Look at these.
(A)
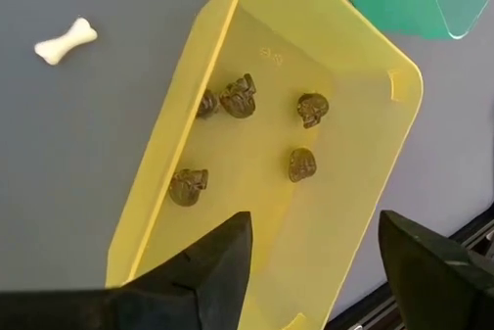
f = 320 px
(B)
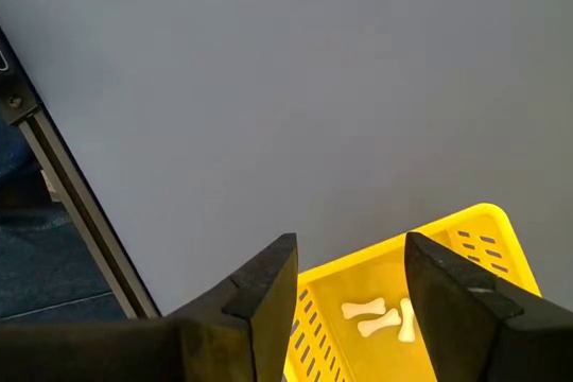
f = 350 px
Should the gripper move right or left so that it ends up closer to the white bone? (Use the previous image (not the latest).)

left

